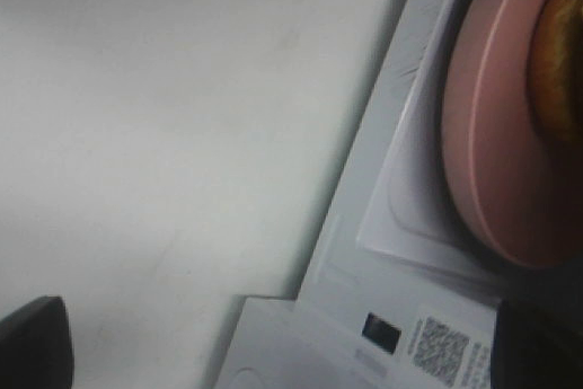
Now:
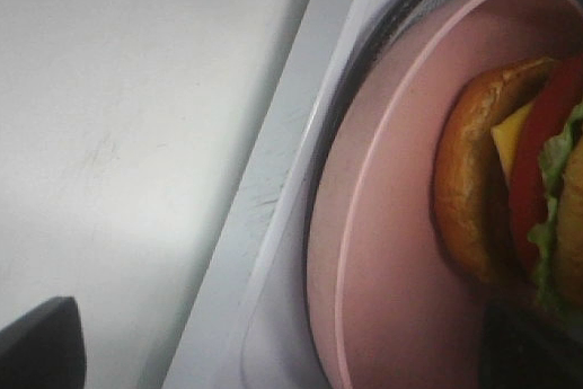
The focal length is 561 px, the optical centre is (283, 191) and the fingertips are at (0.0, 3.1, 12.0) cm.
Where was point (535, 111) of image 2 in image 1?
out of view
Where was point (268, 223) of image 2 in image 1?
[410, 86]
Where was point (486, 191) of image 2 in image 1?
[572, 63]
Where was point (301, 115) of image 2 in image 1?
[434, 7]
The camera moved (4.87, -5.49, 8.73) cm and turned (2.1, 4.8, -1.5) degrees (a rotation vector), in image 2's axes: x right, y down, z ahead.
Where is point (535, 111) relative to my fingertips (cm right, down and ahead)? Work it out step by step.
Match in image 1: out of view, so can't triangulate
Depth ≈ 21.5 cm
Right of the camera = (x - centre x) × depth / focal length = (535 - 283) × 21.5 / 561 = 9.7 cm
Down from the camera = (y - centre y) × depth / focal length = (111 - 191) × 21.5 / 561 = -3.1 cm
From the fingertips = (right, down, depth) - fingertips = (9.7, -3.1, 21.5) - (0.0, 3.1, 12.0) = (9.7, -6.2, 9.5) cm
Between the fingers? no
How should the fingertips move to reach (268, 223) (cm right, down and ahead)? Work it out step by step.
Match in image 1: (410, 86)
Lens distortion: small
With the camera's turn undone = (410, 86) rotated by (-2.1, -4.8, 1.5) degrees = (363, 111)
Shift in y = 111 - 223 = -112 px
Pixels from centre = 111 - 191 = -80 px
Depth = (focal length × move down - pixels from centre × move ahead) / shift = (561 × (-5.49) - (-80) × 8.73) / (-112) = (-3079.89 - (-698.4)) / (-112) = -2381.49 / (-112) = 21.3 cm
Right of the camera = (x - centre x) × depth / focal length = (268 - 283) × 21.3 / 561 = -0.6 cm
Down from the camera = (y - centre y) × depth / focal length = (223 - 191) × 21.3 / 561 = 1.2 cm
From the fingertips = (right, down, depth) - fingertips = (-0.6, 1.2, 21.3) - (0.0, 3.1, 12.0) = (-0.6, -1.9, 9.3) cm
Between the fingers? no
